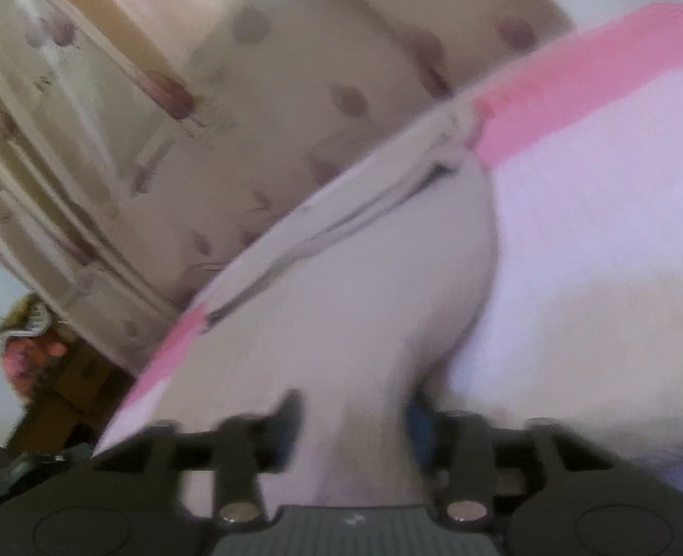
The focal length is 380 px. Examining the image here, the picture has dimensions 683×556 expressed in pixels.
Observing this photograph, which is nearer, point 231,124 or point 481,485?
point 481,485

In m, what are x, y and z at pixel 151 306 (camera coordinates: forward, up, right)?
(0.978, -0.070, -0.525)

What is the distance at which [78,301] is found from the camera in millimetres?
1108

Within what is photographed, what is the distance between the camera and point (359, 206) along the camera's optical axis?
0.375m

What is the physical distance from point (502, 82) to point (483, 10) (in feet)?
0.496

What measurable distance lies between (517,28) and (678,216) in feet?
1.795

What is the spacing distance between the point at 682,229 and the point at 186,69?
77.7 centimetres

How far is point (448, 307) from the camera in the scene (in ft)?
0.530

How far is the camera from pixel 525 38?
1.592 feet

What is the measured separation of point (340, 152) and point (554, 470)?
0.692 metres

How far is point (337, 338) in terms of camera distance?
20.8 cm

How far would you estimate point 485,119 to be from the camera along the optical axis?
0.376 metres

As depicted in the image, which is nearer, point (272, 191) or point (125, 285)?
point (272, 191)

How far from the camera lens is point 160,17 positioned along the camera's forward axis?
1.851 ft

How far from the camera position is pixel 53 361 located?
3.451 feet

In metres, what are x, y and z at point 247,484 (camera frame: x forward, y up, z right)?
(0.063, -0.037, -0.018)

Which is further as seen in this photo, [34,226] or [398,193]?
[34,226]

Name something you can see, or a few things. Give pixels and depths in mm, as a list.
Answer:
- sheet (617,220): 134 mm
